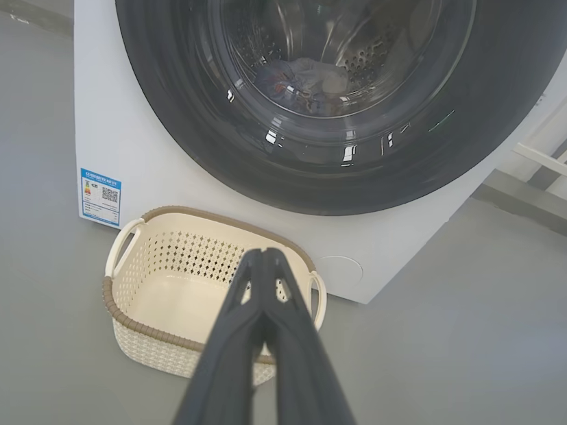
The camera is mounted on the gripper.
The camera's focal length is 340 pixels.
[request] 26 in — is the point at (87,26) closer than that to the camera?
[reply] yes
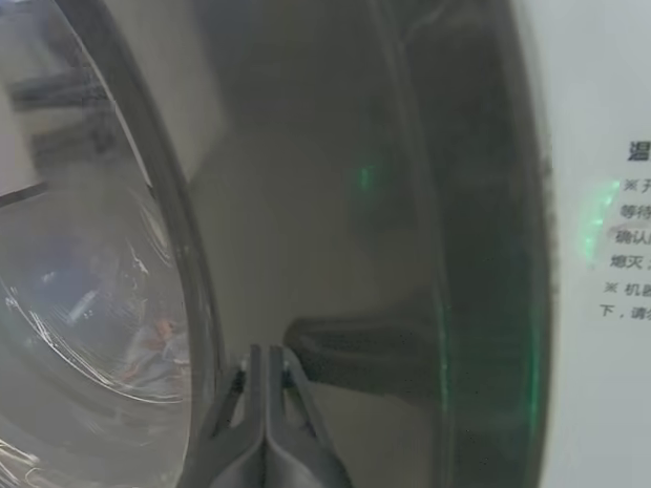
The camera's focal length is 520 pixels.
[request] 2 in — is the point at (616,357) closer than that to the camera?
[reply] no
